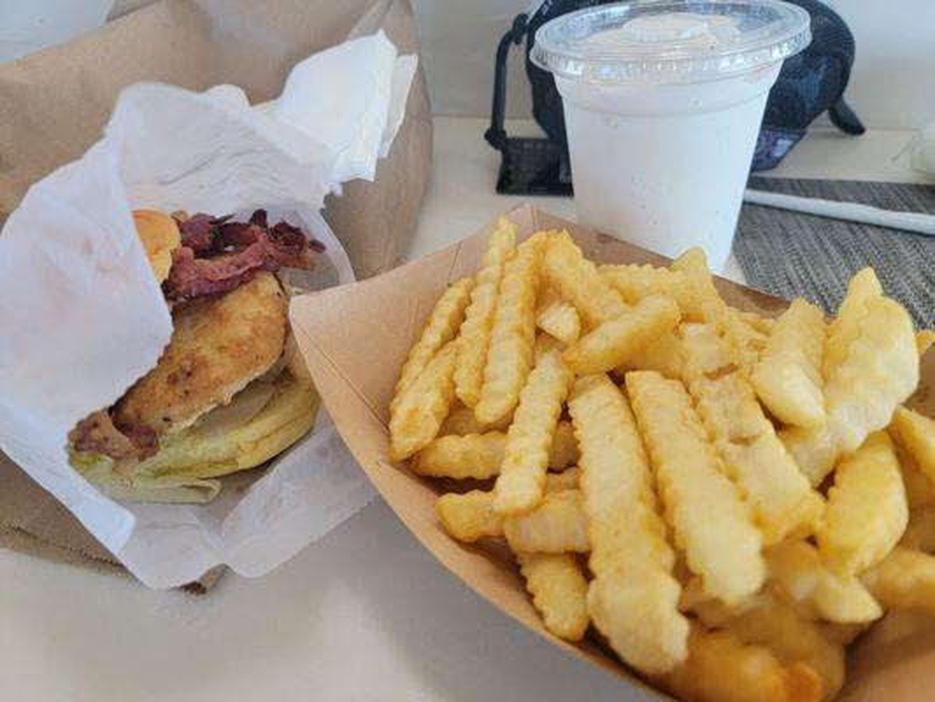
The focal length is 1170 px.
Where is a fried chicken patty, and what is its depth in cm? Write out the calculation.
Pixel: (209, 357)
Edge pixels: (118, 425), (281, 290)
Apparent size = sqrt((281 - 118)^2 + (425 - 290)^2) = 212 px
Physical size ≈ 7.2 cm
Distance from the camera = focal length * physical size / apparent size = 1170 * 7.2 / 212 = 39.7 cm
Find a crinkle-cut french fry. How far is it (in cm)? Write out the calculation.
Pixel: (625, 532)
Edge pixels: (593, 378), (653, 669)
Apparent size = sqrt((653 - 593)^2 + (669 - 378)^2) = 297 px
Physical size ≈ 7.6 cm
Distance from the camera = focal length * physical size / apparent size = 1170 * 7.6 / 297 = 29.9 cm
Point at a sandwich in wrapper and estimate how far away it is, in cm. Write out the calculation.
Pixel: (206, 364)
Edge pixels: (157, 501), (265, 213)
Apparent size = sqrt((265 - 157)^2 + (501 - 213)^2) = 308 px
Physical size ≈ 10.7 cm
Distance from the camera = focal length * physical size / apparent size = 1170 * 10.7 / 308 = 40.6 cm
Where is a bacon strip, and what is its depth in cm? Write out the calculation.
Pixel: (232, 253)
Edge pixels: (169, 272), (320, 243)
Apparent size = sqrt((320 - 169)^2 + (272 - 243)^2) = 154 px
Physical size ≈ 5.7 cm
Distance from the camera = focal length * physical size / apparent size = 1170 * 5.7 / 154 = 43.3 cm
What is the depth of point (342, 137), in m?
0.470
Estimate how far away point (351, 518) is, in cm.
39.9
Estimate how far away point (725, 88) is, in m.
0.434
